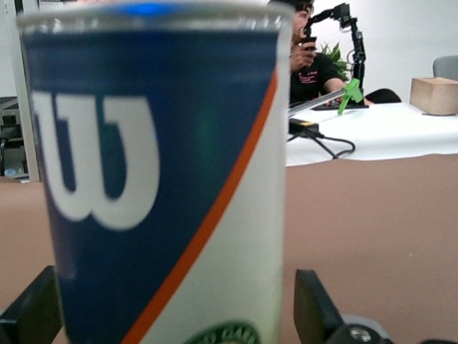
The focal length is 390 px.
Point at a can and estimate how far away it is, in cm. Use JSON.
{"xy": [158, 196], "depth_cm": 8.8}
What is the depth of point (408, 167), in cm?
64.1
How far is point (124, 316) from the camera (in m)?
0.095
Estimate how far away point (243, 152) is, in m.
0.092
